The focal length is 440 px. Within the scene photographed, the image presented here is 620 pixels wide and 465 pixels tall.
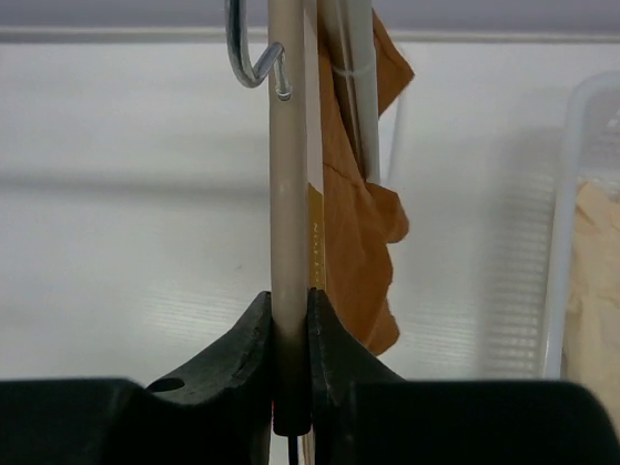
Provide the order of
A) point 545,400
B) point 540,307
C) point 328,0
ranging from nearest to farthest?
point 545,400 < point 328,0 < point 540,307

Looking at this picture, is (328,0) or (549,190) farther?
(549,190)

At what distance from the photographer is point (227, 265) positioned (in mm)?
469

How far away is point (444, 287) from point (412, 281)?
0.104 feet

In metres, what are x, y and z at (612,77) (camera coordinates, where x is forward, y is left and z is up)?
(0.362, -0.251, 0.128)

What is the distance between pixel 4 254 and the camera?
0.508m

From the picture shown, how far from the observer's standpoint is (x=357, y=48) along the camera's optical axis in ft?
0.670

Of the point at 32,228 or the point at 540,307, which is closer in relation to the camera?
the point at 540,307

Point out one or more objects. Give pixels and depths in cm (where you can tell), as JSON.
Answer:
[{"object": "wire hook", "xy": [247, 76]}, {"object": "hanger", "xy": [286, 141]}, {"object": "white basket", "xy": [573, 130], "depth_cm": 35.5}]

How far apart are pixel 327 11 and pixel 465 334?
0.334 meters

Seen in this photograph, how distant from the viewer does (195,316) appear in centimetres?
45.7

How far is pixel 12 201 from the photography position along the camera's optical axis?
0.527m

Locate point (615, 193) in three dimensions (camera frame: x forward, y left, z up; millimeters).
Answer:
(416, -292, 37)

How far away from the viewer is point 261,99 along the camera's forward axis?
52.2 centimetres

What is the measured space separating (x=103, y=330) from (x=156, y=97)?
0.284m

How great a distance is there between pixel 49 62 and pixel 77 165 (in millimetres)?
167

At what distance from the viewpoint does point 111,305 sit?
473mm

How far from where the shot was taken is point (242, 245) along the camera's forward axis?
1.552ft
